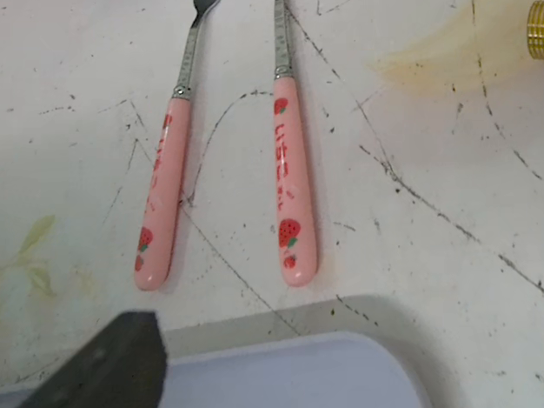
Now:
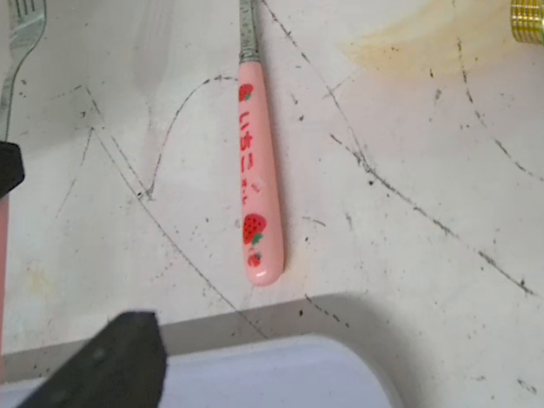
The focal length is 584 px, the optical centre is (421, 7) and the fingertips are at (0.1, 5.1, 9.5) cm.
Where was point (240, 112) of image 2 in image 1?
[275, 125]
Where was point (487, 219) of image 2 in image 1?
[506, 224]
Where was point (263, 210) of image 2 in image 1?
[298, 215]
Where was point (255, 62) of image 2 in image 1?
[288, 77]
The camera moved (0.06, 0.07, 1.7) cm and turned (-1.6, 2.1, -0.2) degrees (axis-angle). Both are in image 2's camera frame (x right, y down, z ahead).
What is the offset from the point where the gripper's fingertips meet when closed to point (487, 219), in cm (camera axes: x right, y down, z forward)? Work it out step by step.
Same point in image 1: (506, 224)
Lens distortion: small, but non-square pixels can throw off triangulation
Depth ≈ 19.5 cm
Right of the camera ≈ 2.2 cm
Down from the camera ≈ 6.6 cm
From the fingertips = (right, down, depth) − fingertips = (2.2, 6.6, 19.5) − (0.1, 5.1, 9.5) = (2.1, 1.5, 10.0) cm
Would the fingertips close on that exact spot? no
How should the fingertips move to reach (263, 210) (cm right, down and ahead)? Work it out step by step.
Same point in image 1: (298, 215)
Lens distortion: small
Without the rotation = (298, 215) rotated by (1.6, -2.1, 0.2) degrees = (276, 198)
Parallax in x = 276 − 263 = 13 px
Pixels from centre = 276 − 421 = -145 px
Depth = (focal length × move right − pixels from centre × move ahead) ÷ parallax = (584 × 0.06 − (-145) × 1.7) ÷ 13 = (35.04 − (-246.5)) ÷ 13 = 281.54 ÷ 13 = 21.7 cm
Right of the camera ≈ -5.9 cm
Down from the camera ≈ 7.0 cm
From the fingertips = (right, down, depth) − fingertips = (-5.9, 7.0, 21.7) − (0.1, 5.1, 9.5) = (-6.0, 1.9, 12.2) cm
Would the fingertips close on that exact spot? no
